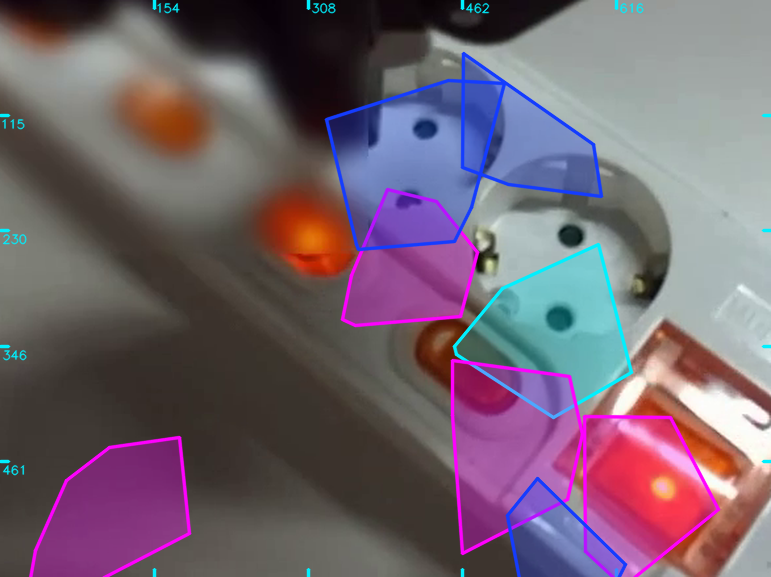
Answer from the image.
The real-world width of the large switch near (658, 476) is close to 0.033 metres.
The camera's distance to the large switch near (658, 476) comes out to 0.170 metres.
